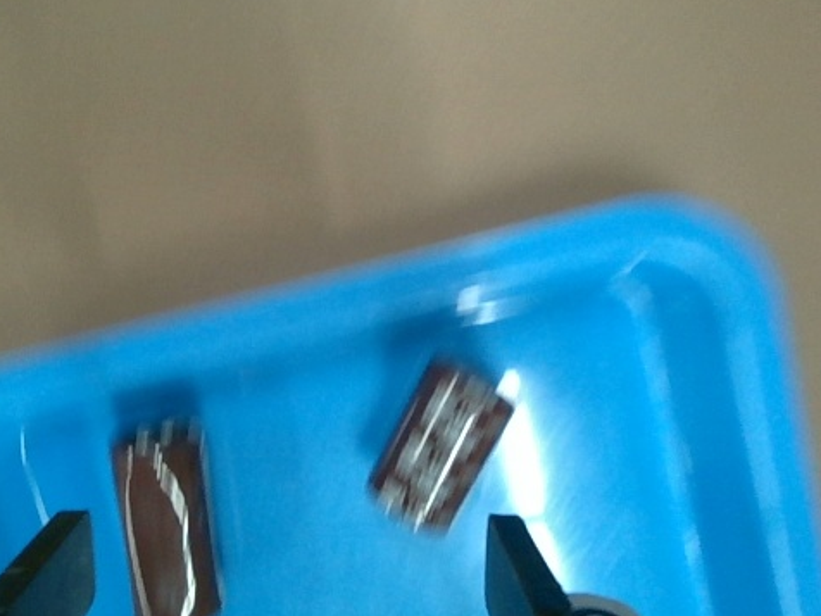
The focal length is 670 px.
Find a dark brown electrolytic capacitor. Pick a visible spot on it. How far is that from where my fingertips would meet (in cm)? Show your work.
Where the fingertips would meet: pixel (289, 551), depth ≈ 16.4 cm
Dark brown electrolytic capacitor: pixel (454, 421), depth ≈ 19.0 cm
Forward = object depth − fingertip depth = 19.0 − 16.4 = 2.6 cm
Right of the fingertips ≈ 4.5 cm
Down from the fingertips ≈ -2.7 cm
Total distance = √(forward² + right² + down²) = √(2.6² + 4.5² + (-2.7)²) = 5.9 cm
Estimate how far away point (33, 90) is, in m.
0.22
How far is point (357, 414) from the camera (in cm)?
22.0
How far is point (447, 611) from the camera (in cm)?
22.6
